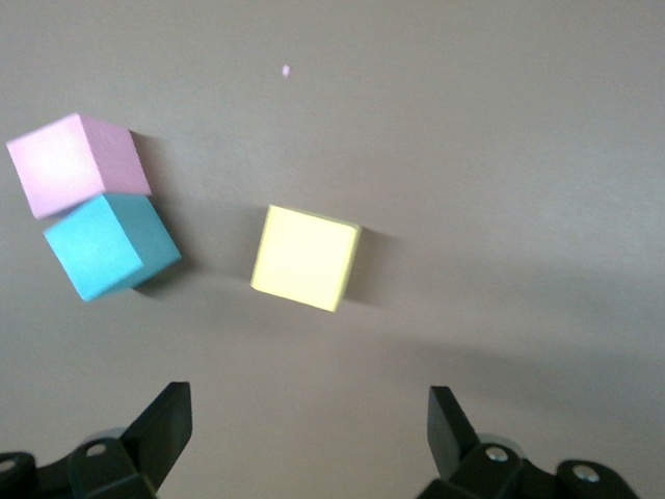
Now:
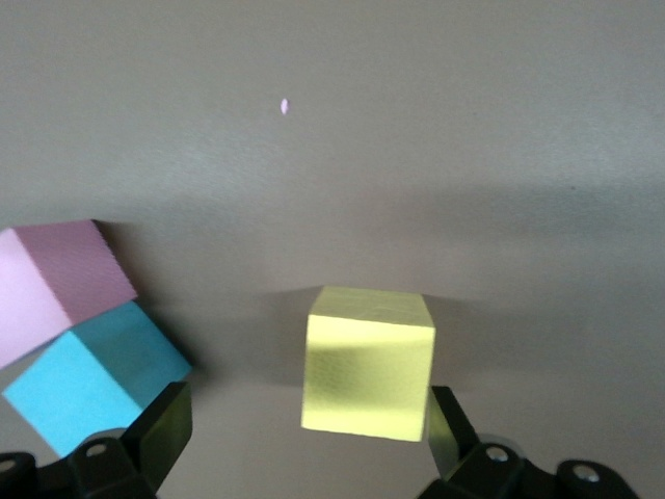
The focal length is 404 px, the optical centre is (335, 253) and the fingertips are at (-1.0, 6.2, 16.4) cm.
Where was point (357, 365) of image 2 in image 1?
[298, 248]
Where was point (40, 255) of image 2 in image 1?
[92, 137]
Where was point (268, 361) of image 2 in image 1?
[239, 259]
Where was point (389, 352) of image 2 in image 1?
[322, 243]
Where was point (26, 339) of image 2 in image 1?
[70, 194]
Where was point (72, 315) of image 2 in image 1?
[105, 184]
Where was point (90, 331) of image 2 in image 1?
[115, 200]
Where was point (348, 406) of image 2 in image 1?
[287, 277]
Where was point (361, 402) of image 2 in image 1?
[296, 276]
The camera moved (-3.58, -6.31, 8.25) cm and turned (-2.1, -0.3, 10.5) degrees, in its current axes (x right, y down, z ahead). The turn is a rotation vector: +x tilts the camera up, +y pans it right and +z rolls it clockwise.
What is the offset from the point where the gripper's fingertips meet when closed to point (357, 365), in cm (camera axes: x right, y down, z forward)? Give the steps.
Match in image 1: (298, 248)
Lens distortion: small
With the camera's turn undone = (298, 248) rotated by (2.1, 0.3, -10.5) degrees = (298, 240)
Parallax in y = 240 − 365 = -125 px
Pixels from centre = 240 − 253 = -13 px
Depth = (focal length × move down − pixels from centre × move ahead) / parallax = (404 × (-6.31) − (-13) × 8.25) / (-125) = (-2549.24 − (-107.25)) / (-125) = -2441.99 / (-125) = 19.5 cm
Right of the camera = (x − centre x) × depth / focal length = (357 − 335) × 19.5 / 404 = 1.1 cm
Down from the camera = (y − centre y) × depth / focal length = (365 − 253) × 19.5 / 404 = 5.4 cm
From the fingertips = (right, down, depth) − fingertips = (1.1, 5.4, 19.5) − (-1.0, 6.2, 16.4) = (2.1, -0.8, 3.1) cm
Between the fingers? no
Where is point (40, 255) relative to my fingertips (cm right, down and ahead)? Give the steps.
Match in image 1: (92, 137)
Lens distortion: small
With the camera's turn undone = (92, 137) rotated by (2.1, 0.3, -10.5) degrees = (74, 168)
Parallax in y = 168 − 255 = -87 px
Pixels from centre = 168 − 253 = -85 px
Depth = (focal length × move down − pixels from centre × move ahead) / parallax = (404 × (-6.31) − (-85) × 8.25) / (-87) = (-2549.24 − (-701.25)) / (-87) = -1847.99 / (-87) = 21.2 cm
Right of the camera ≈ -15.7 cm
Down from the camera ≈ 0.1 cm
From the fingertips = (right, down, depth) − fingertips = (-15.7, 0.1, 21.2) − (-1.0, 6.2, 16.4) = (-14.7, -6.1, 4.8) cm
Between the fingers? no
